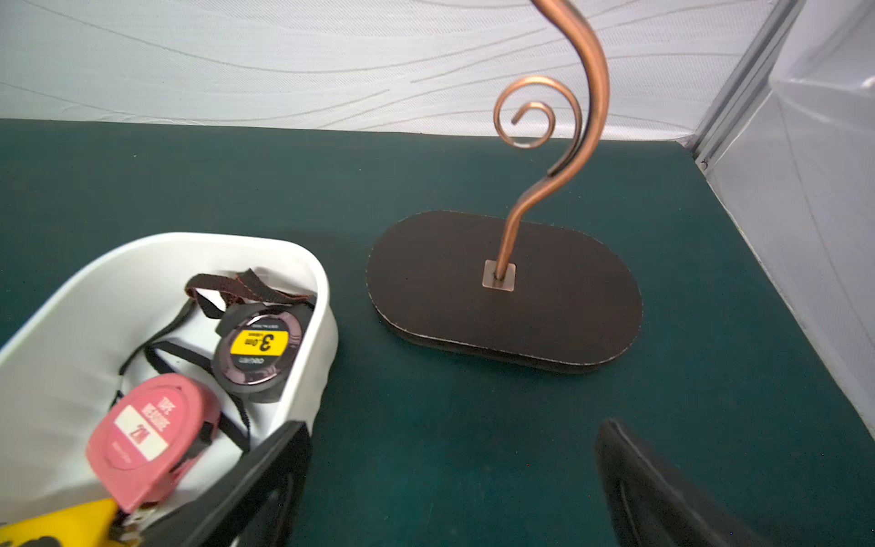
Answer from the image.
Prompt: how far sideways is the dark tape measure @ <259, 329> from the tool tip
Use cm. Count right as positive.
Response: -13.3

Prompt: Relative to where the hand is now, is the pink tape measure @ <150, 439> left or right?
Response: left

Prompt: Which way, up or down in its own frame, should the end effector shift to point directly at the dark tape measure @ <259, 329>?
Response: down

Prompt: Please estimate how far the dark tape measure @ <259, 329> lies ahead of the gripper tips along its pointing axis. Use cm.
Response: 11.0

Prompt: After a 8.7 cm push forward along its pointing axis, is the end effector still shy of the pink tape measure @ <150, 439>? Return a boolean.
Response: false

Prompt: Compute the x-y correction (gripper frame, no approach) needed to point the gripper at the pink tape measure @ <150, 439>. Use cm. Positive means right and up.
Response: -17.8, -7.7

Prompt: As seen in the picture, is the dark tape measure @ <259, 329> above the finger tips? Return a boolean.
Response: true

